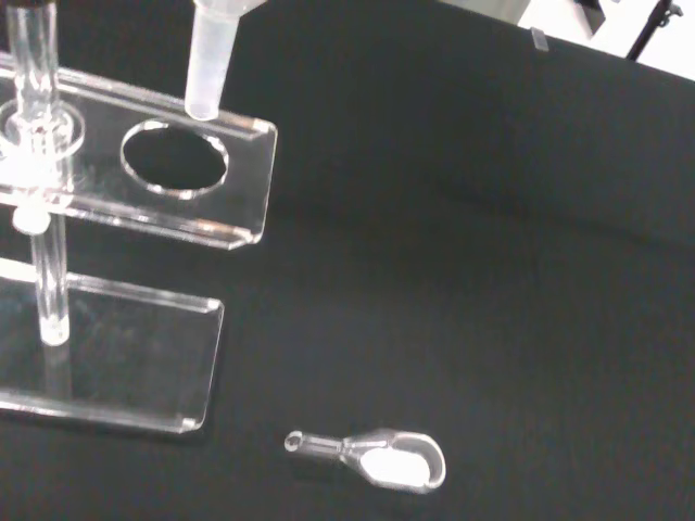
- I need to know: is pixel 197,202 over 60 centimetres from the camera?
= No.
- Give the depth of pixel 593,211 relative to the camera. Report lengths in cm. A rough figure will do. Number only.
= 68
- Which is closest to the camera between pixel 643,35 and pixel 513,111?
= pixel 513,111
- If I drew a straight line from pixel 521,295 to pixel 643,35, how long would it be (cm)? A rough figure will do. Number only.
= 80
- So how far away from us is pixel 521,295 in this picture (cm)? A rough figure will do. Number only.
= 57
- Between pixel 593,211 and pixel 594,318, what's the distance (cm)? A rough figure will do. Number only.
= 14
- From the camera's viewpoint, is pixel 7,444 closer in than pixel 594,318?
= Yes.
